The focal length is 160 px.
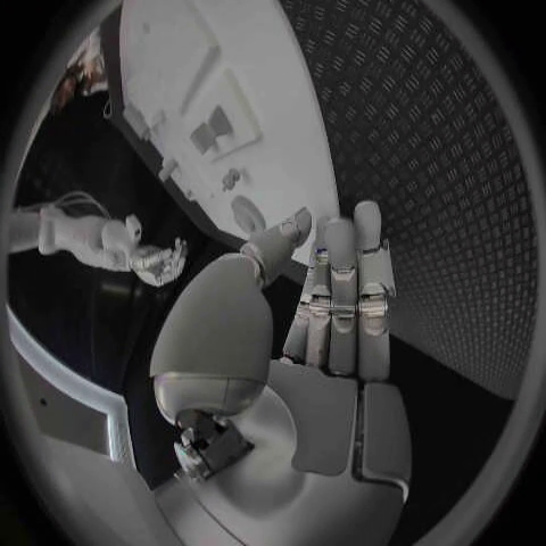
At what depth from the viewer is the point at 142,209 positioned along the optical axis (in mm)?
714

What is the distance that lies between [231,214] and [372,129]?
0.269 m

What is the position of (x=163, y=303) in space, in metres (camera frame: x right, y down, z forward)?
(-1.049, 0.240, 1.193)

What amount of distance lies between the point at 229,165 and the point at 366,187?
0.498 feet

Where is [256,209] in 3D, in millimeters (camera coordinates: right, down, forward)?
(-26, -67, 202)

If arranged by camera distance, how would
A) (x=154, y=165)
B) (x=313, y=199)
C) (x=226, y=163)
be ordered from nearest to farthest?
(x=313, y=199) → (x=226, y=163) → (x=154, y=165)

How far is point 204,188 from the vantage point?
248mm

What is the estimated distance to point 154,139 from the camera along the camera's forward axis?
222 mm

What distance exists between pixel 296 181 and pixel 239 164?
0.234 ft

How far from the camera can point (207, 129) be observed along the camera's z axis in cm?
11.7

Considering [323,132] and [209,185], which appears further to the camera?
[209,185]

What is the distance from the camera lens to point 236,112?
0.092 m

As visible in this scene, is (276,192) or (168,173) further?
(168,173)

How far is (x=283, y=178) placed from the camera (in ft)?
0.436

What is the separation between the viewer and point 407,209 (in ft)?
0.252

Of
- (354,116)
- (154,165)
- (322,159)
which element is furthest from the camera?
(154,165)

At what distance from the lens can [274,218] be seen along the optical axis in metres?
0.198

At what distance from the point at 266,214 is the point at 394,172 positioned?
0.516 ft

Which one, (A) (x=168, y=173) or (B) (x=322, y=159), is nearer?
(B) (x=322, y=159)

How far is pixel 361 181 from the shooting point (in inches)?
3.55

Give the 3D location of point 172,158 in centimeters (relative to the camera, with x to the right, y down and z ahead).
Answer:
(-18.1, -15.8, 20.5)

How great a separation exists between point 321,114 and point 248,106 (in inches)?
2.20

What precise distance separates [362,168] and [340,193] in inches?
1.11
